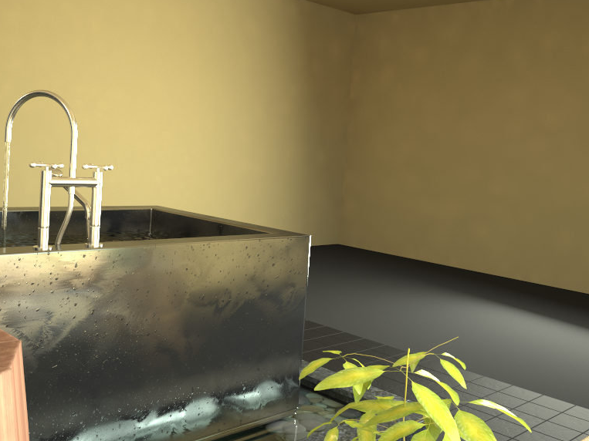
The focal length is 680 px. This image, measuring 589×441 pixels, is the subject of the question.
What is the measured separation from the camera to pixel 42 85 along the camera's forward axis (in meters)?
5.27

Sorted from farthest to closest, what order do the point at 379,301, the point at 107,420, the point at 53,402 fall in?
the point at 379,301, the point at 107,420, the point at 53,402

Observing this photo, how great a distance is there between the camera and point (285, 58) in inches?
279

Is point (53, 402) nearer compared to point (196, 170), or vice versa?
point (53, 402)

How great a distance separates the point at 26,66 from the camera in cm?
517

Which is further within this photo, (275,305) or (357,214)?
(357,214)

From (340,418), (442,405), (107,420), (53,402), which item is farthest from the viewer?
(340,418)

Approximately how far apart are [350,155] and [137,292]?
5.93 meters

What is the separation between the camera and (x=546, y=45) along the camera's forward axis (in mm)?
6257

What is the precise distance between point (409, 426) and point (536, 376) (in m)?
3.28

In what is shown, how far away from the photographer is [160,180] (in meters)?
6.18

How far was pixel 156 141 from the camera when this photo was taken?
20.0 feet

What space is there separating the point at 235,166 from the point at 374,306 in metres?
2.47

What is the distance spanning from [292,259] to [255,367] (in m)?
0.43

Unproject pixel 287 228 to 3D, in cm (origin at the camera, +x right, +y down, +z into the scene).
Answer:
(-8, 9, 743)

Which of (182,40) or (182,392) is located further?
(182,40)

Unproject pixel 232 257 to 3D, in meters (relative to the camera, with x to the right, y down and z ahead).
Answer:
(-0.22, 0.13, 2.43)

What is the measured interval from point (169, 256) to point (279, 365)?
0.72m

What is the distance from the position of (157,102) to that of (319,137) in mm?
2178

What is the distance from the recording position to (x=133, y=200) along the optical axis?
600 centimetres

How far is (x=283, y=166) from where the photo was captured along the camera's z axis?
23.9 ft

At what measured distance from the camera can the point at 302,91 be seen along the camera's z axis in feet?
24.1

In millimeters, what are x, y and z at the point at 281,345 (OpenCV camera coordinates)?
(-51, 481, 2663)
